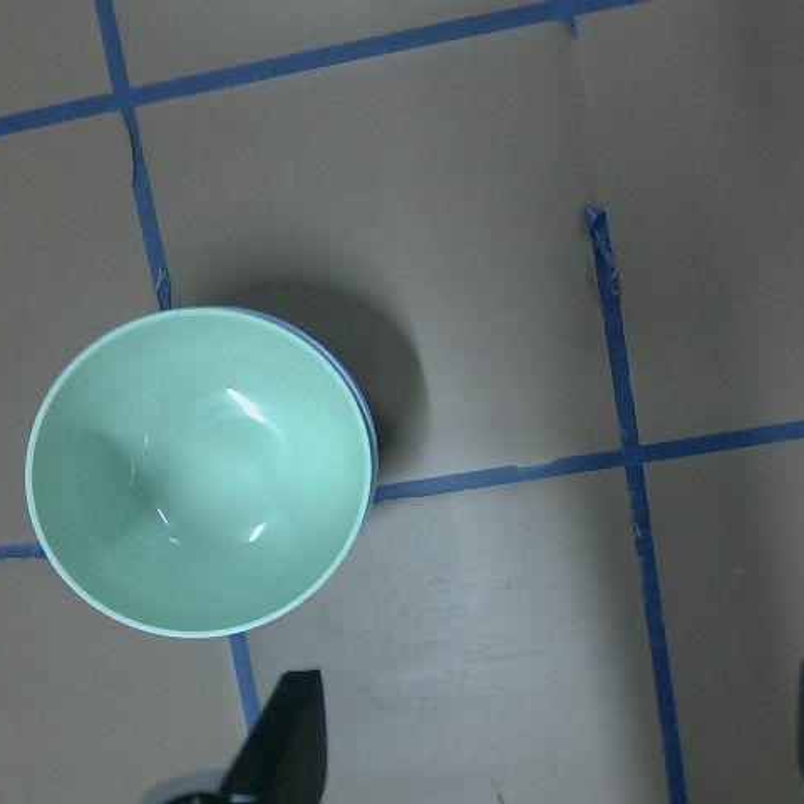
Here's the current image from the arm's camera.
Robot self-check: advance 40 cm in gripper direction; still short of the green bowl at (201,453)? no
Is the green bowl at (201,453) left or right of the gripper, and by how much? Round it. Looks like 0.17 m to the left.
